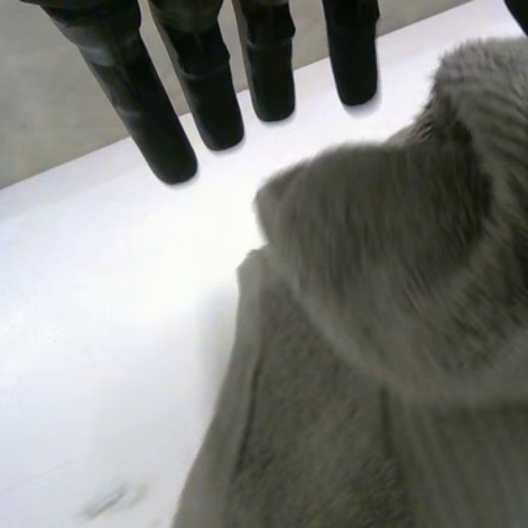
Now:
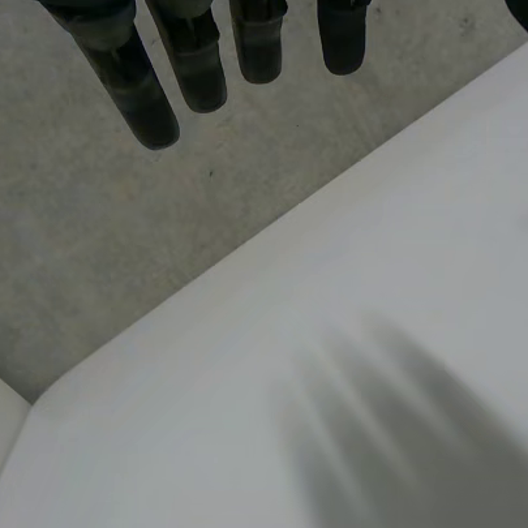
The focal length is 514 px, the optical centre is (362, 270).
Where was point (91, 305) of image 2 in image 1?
[42, 125]
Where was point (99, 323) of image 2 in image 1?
[47, 146]
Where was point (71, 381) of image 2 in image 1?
[7, 195]
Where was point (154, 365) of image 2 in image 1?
[87, 198]
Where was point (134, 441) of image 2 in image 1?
[44, 262]
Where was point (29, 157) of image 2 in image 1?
out of view
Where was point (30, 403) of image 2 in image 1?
out of view
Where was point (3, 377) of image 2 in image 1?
out of view
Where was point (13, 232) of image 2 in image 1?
out of view
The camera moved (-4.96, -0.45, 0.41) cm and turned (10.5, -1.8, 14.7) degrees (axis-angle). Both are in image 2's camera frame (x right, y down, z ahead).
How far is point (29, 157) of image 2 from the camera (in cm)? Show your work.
In image 1: out of view, so can't triangulate
Estimated depth ≈ 58.2 cm
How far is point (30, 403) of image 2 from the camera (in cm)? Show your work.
In image 1: out of view, so can't triangulate
Estimated depth ≈ 64.5 cm
